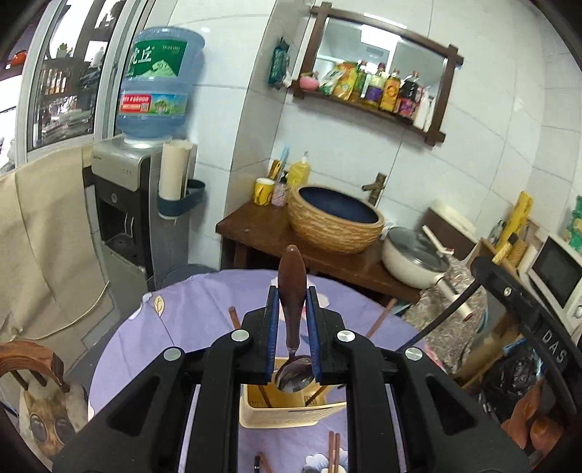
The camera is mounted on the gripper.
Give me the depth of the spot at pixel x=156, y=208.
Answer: 25 inches
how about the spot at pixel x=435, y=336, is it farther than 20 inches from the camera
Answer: yes
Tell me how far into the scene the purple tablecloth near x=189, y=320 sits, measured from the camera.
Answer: 16 inches
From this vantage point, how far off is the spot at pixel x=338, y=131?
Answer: 38 inches
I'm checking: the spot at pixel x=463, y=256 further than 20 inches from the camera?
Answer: yes
